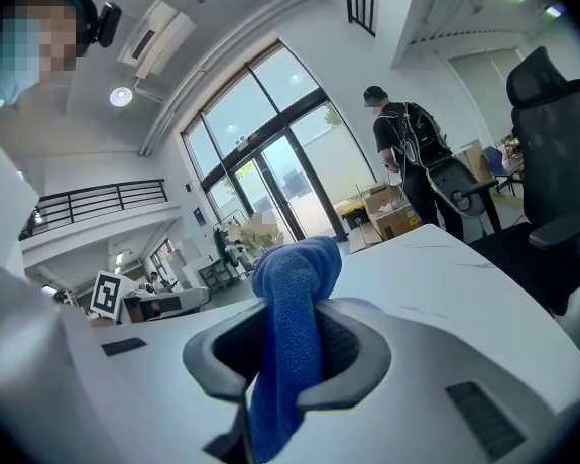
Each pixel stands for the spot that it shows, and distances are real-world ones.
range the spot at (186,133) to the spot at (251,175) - 2604 mm
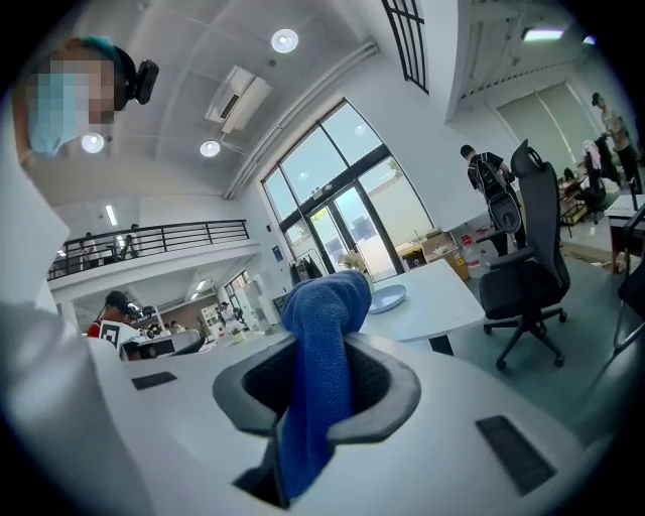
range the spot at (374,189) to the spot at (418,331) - 3246 mm
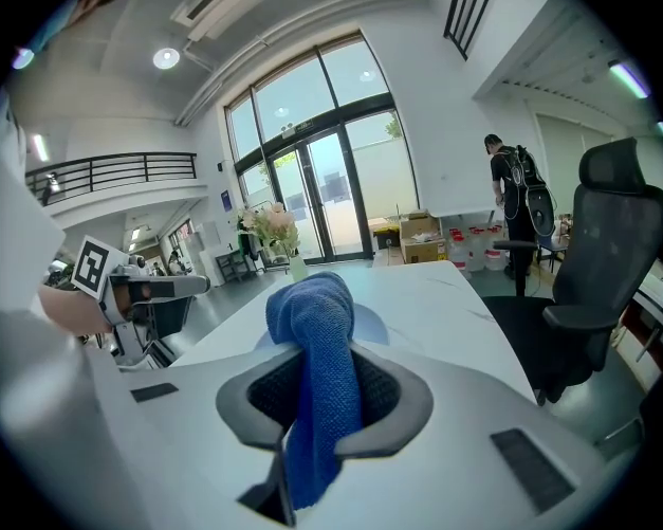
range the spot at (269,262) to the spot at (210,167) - 2819 mm
